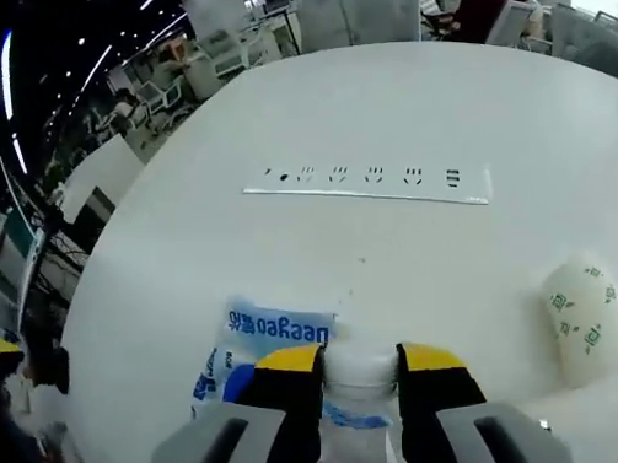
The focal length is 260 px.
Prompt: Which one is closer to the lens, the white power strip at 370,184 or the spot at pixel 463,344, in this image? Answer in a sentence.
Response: In the depth comparison of the white power strip at 370,184 and the spot at pixel 463,344, the closer one is the spot at pixel 463,344.

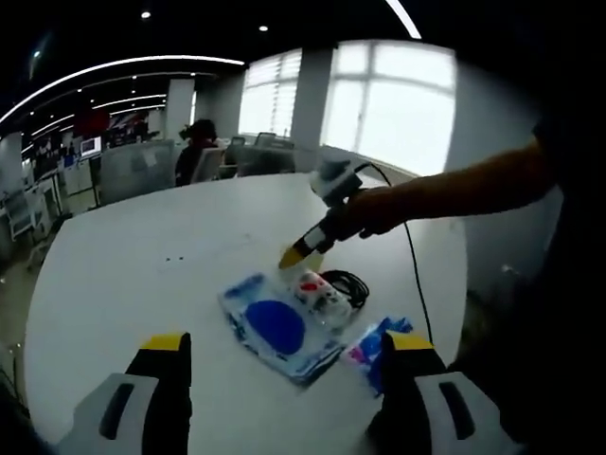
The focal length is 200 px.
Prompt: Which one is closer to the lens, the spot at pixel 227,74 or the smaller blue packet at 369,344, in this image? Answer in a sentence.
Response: In the depth comparison of the spot at pixel 227,74 and the smaller blue packet at 369,344, the closer one is the smaller blue packet at 369,344.

